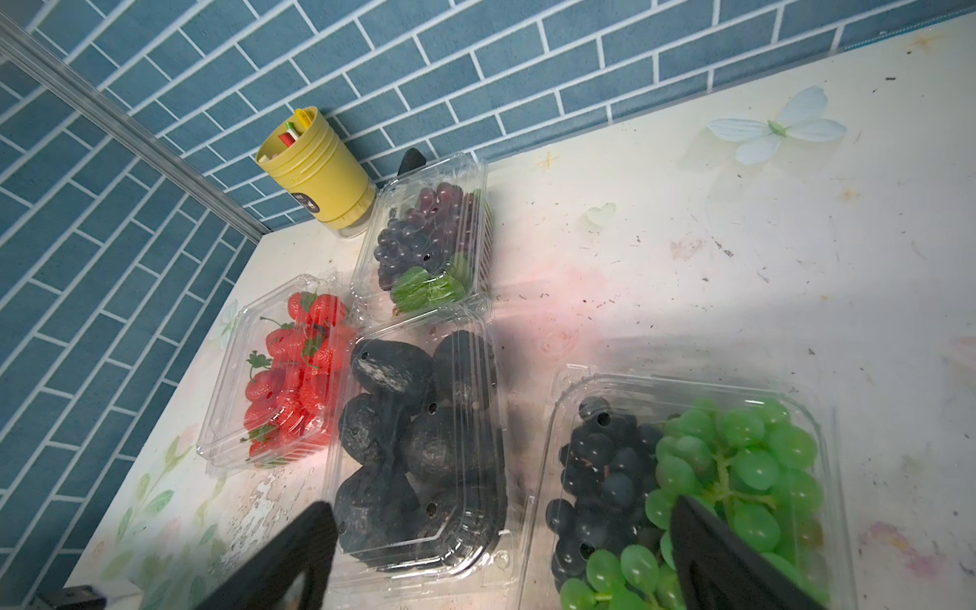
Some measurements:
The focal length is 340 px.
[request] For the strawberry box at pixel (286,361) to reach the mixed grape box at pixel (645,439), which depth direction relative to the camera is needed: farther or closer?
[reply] Closer.
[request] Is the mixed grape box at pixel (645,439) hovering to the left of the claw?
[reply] No.
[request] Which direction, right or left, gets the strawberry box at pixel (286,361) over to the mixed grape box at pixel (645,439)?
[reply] Right.
